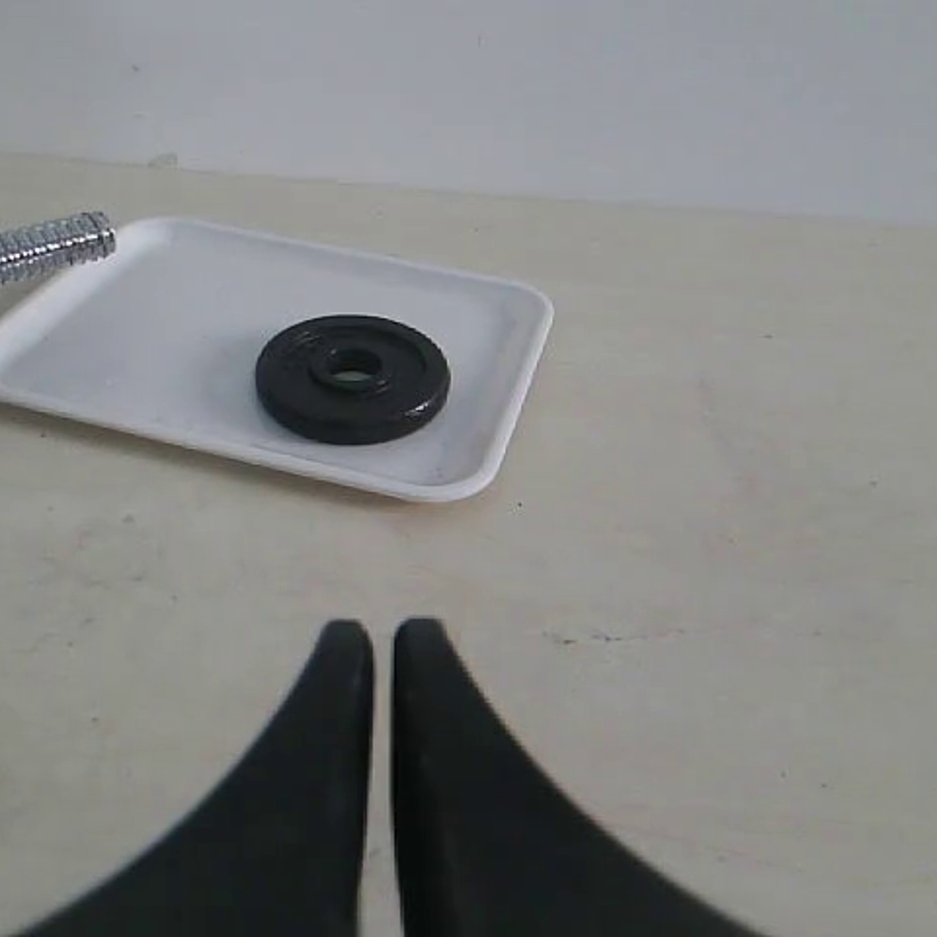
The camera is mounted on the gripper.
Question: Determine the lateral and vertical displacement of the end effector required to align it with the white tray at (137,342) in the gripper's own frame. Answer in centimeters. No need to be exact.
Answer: Shift 13 cm left and 6 cm down.

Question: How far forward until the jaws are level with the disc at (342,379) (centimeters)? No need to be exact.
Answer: 34 cm ahead.

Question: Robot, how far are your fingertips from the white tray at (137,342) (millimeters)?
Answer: Around 401 mm to the white tray at (137,342).

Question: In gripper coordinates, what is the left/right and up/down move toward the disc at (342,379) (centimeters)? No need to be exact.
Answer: Move the gripper 2 cm left and 7 cm down.

